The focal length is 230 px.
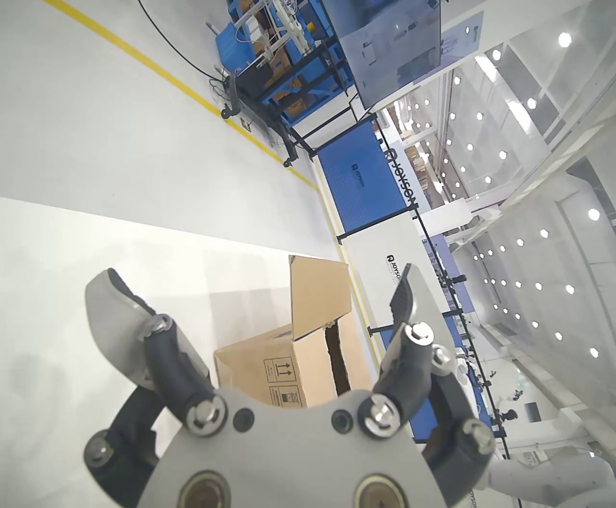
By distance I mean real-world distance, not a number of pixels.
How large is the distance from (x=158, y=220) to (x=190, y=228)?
0.174m

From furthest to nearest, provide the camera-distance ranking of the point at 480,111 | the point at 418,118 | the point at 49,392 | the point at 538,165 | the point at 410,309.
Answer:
the point at 418,118, the point at 480,111, the point at 538,165, the point at 49,392, the point at 410,309

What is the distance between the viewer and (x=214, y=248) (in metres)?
0.466

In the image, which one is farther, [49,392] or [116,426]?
[49,392]

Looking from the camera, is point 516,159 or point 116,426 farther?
point 516,159

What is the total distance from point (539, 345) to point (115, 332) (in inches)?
344.82

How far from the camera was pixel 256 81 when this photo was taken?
2069 millimetres

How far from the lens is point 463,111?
4.682m

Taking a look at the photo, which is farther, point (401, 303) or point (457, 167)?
point (457, 167)

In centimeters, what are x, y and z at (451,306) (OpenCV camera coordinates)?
(190.9, 58.7, 273.2)

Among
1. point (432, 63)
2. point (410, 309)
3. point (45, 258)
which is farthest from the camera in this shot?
point (432, 63)

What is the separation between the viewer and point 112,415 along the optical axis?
9.31 inches

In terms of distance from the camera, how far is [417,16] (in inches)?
63.73

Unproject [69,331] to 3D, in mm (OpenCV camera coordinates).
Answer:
(-245, 80, 235)

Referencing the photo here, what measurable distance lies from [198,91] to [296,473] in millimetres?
2281

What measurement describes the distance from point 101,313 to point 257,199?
1.916 meters

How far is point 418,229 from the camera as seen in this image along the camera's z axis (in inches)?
116.14

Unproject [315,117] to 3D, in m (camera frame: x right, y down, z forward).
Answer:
(0.291, -1.886, 3.034)

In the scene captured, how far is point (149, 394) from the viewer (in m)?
0.079

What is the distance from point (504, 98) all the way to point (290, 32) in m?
4.057

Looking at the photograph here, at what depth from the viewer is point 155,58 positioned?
1438 millimetres

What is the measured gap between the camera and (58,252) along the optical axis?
0.249 metres

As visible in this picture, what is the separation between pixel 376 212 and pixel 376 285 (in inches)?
39.01
